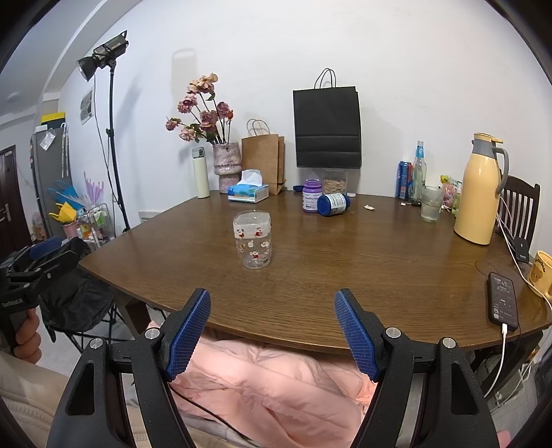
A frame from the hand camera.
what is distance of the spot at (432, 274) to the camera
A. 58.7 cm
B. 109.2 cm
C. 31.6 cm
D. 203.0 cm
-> C
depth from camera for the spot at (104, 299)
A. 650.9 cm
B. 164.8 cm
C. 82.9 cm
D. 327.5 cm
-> C
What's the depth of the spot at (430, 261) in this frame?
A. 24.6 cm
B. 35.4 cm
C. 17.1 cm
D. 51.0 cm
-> B
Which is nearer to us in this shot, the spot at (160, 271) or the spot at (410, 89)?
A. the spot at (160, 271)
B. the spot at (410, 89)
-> A
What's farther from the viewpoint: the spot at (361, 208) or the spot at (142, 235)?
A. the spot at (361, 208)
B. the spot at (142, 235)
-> A
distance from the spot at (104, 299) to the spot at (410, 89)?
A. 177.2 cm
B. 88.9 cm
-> A
